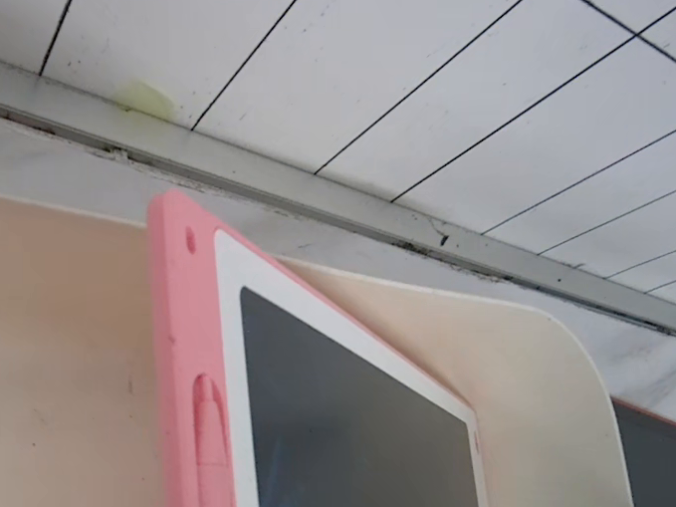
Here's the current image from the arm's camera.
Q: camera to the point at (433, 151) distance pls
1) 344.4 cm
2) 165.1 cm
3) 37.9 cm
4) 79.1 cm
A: 3
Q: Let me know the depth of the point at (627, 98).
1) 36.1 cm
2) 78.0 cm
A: 1
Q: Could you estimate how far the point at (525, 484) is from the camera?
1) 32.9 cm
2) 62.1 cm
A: 1
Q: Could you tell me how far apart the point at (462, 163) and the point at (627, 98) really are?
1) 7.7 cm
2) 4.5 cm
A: 1
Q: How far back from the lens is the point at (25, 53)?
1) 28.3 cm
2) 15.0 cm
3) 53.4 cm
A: 1
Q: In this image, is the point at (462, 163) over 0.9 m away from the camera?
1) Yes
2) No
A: 2
